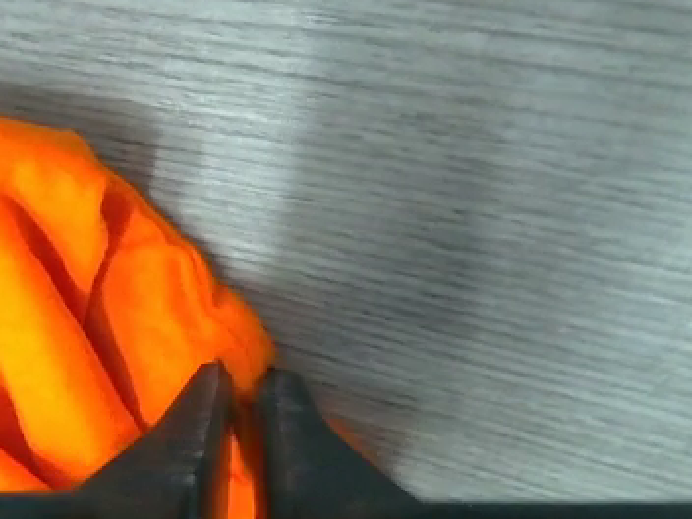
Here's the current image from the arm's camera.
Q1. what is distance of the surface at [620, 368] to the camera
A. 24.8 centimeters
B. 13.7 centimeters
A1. B.

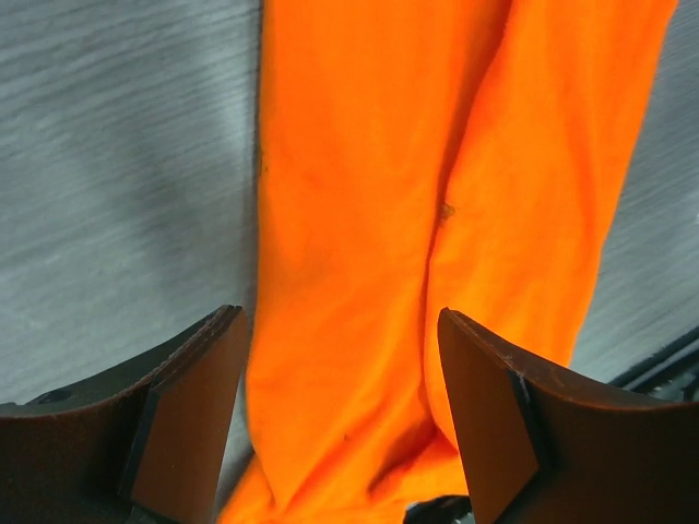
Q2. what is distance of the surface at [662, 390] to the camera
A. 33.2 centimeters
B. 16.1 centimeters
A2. A.

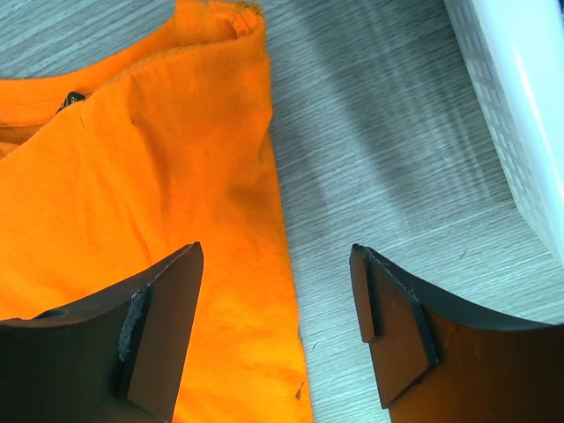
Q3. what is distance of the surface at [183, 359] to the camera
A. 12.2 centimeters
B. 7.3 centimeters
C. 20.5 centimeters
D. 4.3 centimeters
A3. A.

